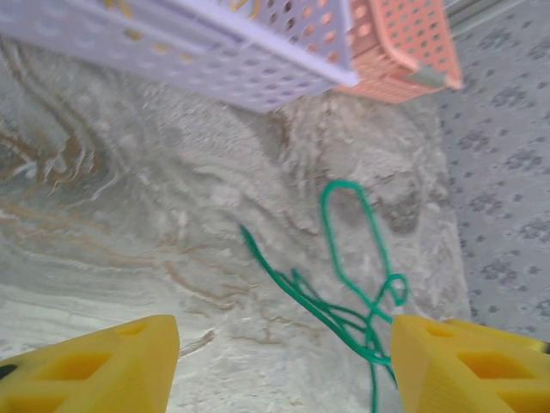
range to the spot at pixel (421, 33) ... 42 cm
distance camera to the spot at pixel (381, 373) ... 31 cm
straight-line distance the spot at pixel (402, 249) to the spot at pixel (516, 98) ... 39 cm
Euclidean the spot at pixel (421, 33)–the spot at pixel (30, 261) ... 47 cm
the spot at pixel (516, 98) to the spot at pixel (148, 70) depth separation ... 38 cm
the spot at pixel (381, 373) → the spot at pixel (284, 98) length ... 26 cm
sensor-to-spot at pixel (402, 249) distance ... 39 cm
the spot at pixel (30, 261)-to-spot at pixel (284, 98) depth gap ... 9 cm
